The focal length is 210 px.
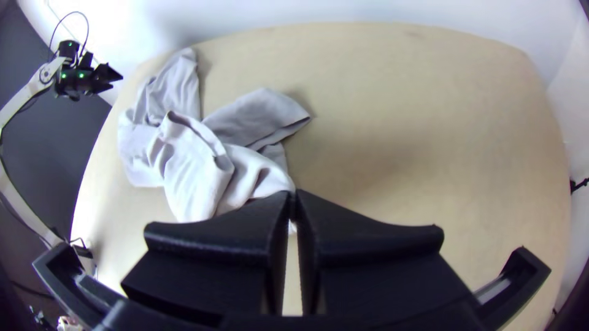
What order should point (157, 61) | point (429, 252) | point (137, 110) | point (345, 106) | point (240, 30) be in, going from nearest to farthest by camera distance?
1. point (429, 252)
2. point (345, 106)
3. point (137, 110)
4. point (240, 30)
5. point (157, 61)

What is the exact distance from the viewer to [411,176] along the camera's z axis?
0.672 feet

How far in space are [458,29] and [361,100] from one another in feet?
1.07

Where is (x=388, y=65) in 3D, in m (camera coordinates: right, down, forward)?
(0.143, -0.112, 0.283)

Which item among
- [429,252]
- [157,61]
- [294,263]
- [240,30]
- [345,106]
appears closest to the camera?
[429,252]

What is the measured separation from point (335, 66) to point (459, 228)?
0.28m

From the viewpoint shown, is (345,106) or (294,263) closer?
(294,263)

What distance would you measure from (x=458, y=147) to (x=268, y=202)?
243 millimetres

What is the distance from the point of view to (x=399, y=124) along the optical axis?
23.7 cm

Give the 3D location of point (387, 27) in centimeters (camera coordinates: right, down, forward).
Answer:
(17.5, -20.9, 32.4)

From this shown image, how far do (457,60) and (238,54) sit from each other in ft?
1.36

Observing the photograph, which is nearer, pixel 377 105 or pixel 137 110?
pixel 377 105

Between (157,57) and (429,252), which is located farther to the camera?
(157,57)

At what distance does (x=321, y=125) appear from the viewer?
10.53 inches

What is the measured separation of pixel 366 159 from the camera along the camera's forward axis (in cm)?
23.0

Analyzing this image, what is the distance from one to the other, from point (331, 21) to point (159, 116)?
0.40 metres

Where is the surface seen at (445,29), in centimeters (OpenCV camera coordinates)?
(29.6, -21.6, 28.7)

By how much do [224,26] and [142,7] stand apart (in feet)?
0.91

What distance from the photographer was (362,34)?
330 mm

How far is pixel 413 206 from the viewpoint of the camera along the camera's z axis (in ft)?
0.62

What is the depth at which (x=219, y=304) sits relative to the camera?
0.087 feet

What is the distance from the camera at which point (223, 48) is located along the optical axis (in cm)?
43.4

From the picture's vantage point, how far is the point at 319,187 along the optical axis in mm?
231
